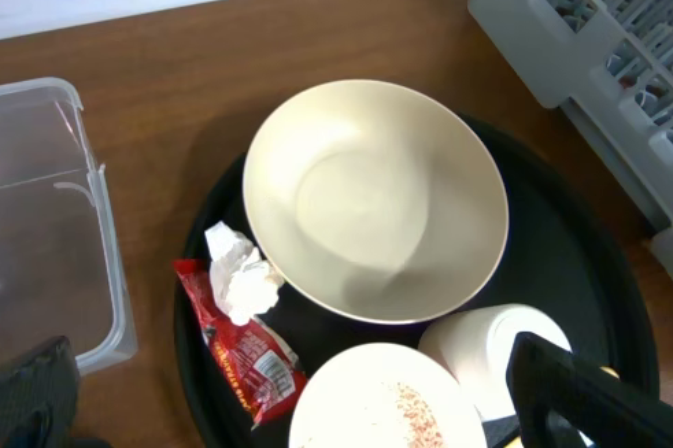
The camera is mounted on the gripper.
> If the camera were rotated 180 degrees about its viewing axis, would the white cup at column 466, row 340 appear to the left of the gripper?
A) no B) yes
B) yes
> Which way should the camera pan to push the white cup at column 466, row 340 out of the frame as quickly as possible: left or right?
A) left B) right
A) left
